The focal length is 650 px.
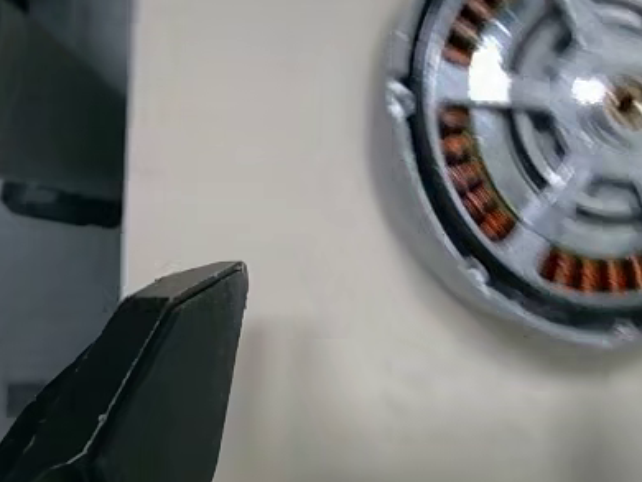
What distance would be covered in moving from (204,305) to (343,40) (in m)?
0.088

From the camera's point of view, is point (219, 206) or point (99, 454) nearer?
point (99, 454)

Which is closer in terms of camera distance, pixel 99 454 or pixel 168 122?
pixel 99 454

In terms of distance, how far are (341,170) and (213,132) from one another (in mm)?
31

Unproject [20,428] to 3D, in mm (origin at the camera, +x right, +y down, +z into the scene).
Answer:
(-29, 18, 66)

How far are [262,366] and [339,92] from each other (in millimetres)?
66

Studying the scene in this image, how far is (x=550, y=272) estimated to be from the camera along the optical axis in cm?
13.8

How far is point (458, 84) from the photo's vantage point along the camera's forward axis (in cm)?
13.9

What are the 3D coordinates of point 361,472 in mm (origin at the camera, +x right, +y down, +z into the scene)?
(9, 53, 152)

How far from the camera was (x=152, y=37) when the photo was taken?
148 mm

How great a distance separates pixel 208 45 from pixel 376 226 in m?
0.057

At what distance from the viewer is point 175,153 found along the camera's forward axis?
148 millimetres

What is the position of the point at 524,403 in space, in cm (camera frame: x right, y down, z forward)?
(4.9, 4.0, 15.6)

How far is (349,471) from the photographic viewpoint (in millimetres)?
151

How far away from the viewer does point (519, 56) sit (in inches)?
5.58

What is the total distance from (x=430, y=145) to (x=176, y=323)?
0.076 metres

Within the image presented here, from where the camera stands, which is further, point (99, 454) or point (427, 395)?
point (427, 395)

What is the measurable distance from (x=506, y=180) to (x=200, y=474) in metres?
0.088

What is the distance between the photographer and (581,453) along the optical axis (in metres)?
0.158

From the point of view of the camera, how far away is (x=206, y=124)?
150 mm

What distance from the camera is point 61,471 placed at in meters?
0.061
